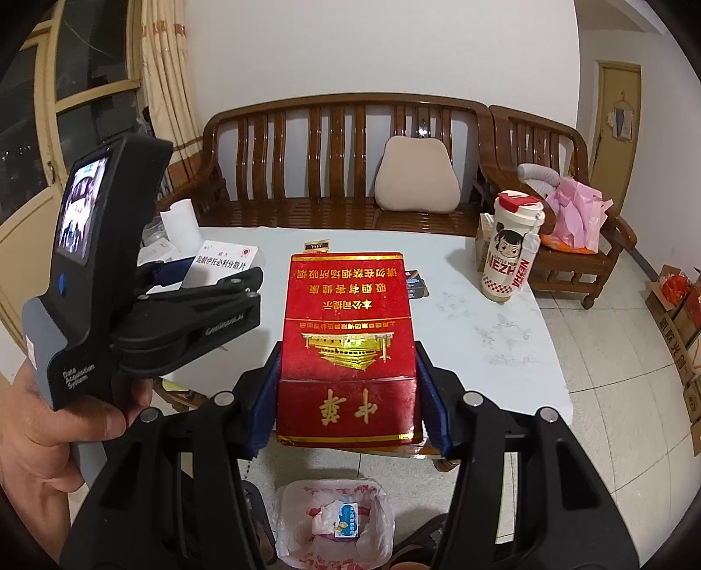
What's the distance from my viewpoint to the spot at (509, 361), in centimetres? 34.8 centimetres from the camera.
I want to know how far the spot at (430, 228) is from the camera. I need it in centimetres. I'd say 115.2 centimetres.
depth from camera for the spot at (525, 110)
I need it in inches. About 42.2 inches from the camera.
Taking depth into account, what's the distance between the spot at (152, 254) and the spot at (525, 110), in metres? Close to 1.847 metres.
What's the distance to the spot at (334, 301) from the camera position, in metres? It's roughly 0.115 metres from the lens.
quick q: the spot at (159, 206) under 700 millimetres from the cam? Nope.
